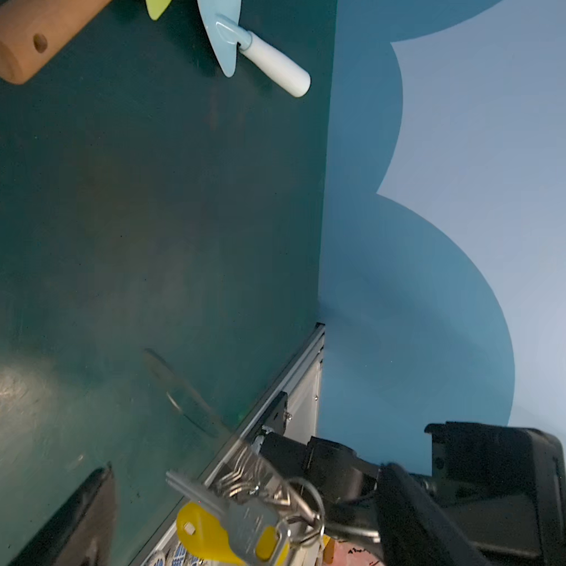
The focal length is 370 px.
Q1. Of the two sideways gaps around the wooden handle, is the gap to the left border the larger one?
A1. No

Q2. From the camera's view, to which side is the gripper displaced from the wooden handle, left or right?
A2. Right

